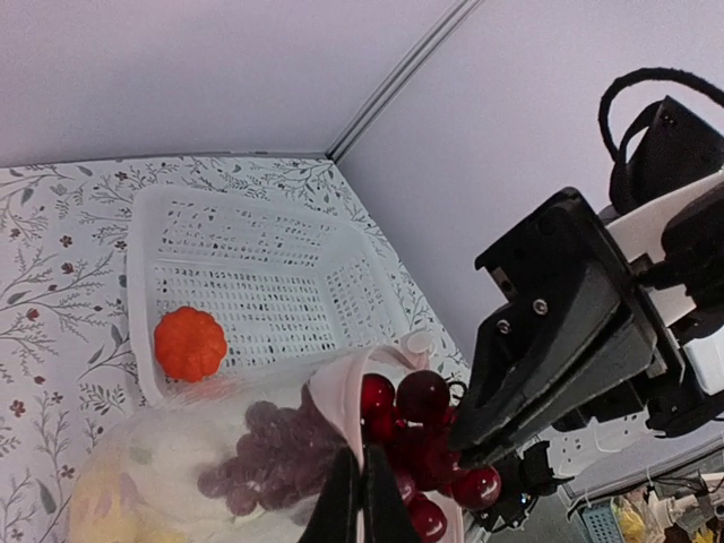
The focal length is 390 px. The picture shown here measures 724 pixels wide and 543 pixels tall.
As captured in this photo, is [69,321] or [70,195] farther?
[70,195]

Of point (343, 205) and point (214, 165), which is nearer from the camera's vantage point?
point (214, 165)

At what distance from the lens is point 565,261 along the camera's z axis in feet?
0.44

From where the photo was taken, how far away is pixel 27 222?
354 mm

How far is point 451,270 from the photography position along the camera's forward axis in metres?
0.80

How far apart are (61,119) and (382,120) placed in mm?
655

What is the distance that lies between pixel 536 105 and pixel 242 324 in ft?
2.08

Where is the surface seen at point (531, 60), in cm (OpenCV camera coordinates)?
(33.0, -39.4, 61.6)

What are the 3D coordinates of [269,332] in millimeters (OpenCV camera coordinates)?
(-120, 88, 508)

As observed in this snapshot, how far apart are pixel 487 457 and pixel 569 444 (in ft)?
1.68

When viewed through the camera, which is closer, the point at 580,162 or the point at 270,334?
the point at 270,334

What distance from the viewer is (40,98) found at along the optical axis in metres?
0.34

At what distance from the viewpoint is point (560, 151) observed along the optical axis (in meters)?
0.62

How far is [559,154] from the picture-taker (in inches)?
24.62

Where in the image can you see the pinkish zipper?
(337, 398)

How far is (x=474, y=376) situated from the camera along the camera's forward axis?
13.5 cm

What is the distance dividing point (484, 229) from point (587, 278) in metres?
0.66

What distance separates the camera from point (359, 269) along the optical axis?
1.882 feet
